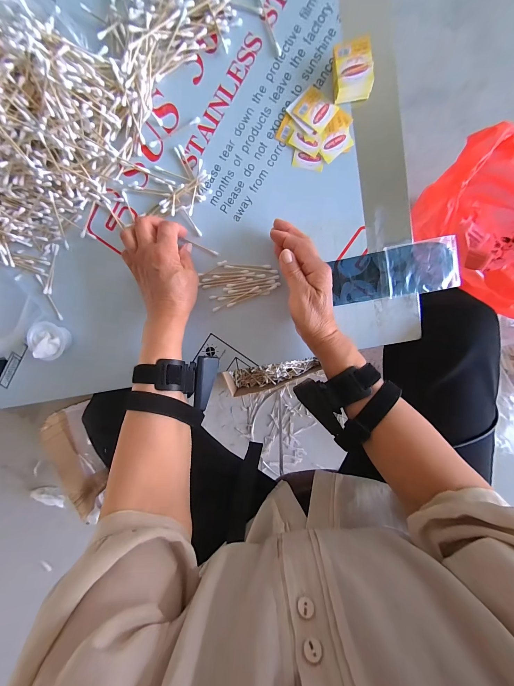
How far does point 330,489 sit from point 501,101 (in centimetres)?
102.9

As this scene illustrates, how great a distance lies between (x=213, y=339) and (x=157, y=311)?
0.313 ft

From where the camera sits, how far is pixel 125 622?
167 millimetres

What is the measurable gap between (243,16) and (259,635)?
0.595 m

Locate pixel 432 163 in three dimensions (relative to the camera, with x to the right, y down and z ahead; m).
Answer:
(0.486, -0.499, 0.728)

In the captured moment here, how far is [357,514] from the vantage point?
305mm

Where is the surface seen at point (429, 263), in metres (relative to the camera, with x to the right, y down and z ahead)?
(0.224, -0.103, 0.341)

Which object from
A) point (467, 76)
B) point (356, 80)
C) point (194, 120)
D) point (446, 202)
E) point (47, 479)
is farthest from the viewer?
point (47, 479)

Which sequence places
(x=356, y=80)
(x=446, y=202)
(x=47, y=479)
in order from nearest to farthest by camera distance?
(x=356, y=80), (x=446, y=202), (x=47, y=479)

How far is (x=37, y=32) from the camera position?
0.276 m

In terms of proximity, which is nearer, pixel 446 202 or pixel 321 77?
pixel 321 77

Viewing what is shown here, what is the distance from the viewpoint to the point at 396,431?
0.860 feet

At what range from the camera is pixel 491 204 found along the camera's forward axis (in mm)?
641

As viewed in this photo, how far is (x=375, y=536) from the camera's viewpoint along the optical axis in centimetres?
23.7

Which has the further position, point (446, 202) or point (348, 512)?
point (446, 202)

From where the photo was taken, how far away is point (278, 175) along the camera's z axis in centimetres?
34.0

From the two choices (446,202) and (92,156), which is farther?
(446,202)

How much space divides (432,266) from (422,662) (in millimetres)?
364

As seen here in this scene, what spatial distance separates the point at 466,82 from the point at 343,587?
110.2cm

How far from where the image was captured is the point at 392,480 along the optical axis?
0.274m

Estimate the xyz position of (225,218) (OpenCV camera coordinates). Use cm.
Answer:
(-4.3, -16.8, 35.5)

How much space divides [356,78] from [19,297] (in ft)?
1.732

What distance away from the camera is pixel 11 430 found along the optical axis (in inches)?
41.20
